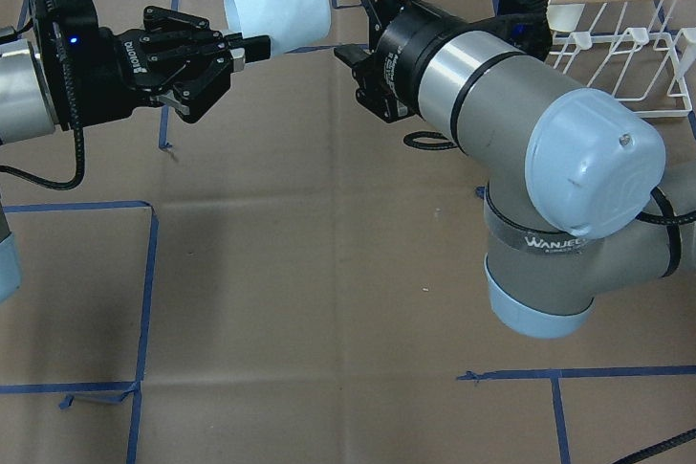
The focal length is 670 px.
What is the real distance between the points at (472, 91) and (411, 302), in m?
0.45
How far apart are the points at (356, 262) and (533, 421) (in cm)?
27.6
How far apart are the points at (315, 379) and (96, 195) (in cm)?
38.8
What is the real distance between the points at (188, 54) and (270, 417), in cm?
43.8
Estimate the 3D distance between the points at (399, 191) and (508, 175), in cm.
48.1
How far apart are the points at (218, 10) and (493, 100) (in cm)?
72.0
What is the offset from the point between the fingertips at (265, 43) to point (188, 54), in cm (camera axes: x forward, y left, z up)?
-4.4, 5.8, -1.9
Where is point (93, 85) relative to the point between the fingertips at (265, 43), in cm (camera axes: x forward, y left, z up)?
-7.8, 12.4, -5.1
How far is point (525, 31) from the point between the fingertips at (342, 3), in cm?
17.6
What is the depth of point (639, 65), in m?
0.94
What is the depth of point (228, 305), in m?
0.83
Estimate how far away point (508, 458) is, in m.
0.74
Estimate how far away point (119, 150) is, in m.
0.94
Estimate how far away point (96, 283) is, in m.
0.86
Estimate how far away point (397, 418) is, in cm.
76.6
